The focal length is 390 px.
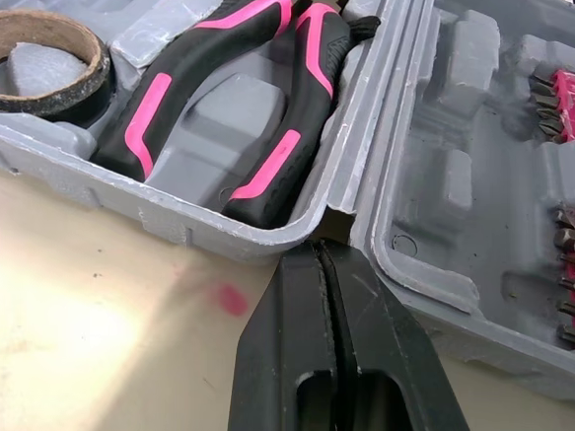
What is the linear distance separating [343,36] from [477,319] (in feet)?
0.33

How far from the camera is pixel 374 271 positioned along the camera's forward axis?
79 mm

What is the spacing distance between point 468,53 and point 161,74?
119 millimetres

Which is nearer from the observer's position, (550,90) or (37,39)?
(37,39)

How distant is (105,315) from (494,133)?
150 millimetres

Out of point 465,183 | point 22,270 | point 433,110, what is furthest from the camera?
point 433,110

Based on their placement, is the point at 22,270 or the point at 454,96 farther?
the point at 454,96

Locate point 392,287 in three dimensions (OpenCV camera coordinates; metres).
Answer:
(0.023, 0.016, 0.086)

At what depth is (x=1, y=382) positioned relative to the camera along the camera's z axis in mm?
81

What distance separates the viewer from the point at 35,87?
0.10m

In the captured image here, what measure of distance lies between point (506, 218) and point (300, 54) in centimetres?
8.7

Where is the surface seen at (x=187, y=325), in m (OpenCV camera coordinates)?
(-0.024, 0.027, 0.094)

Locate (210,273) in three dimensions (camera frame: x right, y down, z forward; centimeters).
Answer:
(-2.0, 1.5, 10.0)

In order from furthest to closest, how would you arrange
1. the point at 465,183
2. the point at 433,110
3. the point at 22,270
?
the point at 433,110
the point at 465,183
the point at 22,270

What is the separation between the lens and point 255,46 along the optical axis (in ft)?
0.44

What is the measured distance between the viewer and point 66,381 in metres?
0.08

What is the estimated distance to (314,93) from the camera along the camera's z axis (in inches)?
4.56

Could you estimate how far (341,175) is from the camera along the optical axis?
0.326ft

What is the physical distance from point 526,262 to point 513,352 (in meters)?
0.04

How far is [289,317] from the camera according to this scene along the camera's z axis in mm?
64

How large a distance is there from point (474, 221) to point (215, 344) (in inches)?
3.49

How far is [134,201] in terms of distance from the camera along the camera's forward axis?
88 mm

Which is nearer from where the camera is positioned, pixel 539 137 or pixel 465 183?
pixel 465 183
